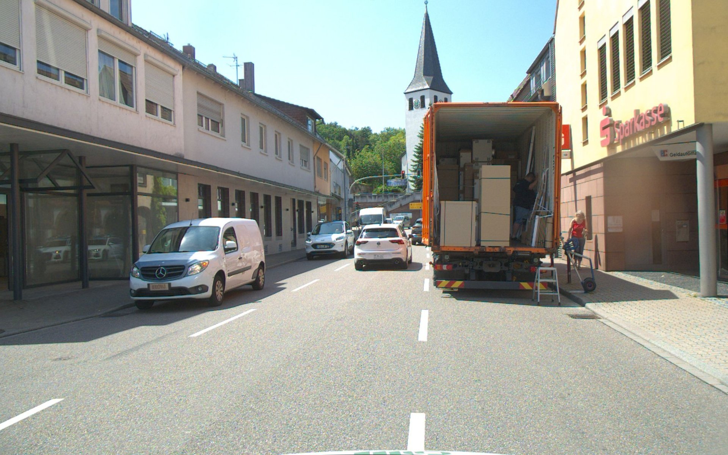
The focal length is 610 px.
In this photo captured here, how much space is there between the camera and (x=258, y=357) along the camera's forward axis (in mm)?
7068

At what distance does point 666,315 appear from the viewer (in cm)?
990

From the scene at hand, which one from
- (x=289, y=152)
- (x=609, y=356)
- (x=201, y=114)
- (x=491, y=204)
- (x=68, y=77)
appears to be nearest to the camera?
(x=609, y=356)

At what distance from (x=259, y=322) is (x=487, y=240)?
520 centimetres

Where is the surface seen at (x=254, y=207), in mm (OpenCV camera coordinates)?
(-5433, -737, 28852)

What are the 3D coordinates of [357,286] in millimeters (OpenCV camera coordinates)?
(-308, 1459, 15062)

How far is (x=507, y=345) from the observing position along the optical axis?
7.89m

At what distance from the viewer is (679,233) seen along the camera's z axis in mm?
16928

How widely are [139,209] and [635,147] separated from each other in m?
13.7

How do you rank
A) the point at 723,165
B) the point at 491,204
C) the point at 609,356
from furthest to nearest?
the point at 723,165
the point at 491,204
the point at 609,356

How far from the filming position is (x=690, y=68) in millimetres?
11516

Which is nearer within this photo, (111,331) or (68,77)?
(111,331)

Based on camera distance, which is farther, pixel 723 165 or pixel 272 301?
pixel 723 165

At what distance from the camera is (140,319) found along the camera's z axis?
11.2 metres

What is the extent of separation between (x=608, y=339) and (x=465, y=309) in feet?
10.8

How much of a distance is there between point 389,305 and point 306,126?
31368mm

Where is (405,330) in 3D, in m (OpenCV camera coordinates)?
(0.52, 1.48, 8.94)

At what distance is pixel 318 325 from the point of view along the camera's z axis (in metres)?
9.37

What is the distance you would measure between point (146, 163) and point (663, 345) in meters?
14.2

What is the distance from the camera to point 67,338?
359 inches

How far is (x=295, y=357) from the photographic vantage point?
7.13m

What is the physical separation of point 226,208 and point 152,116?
6904 mm

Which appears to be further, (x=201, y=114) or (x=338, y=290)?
(x=201, y=114)
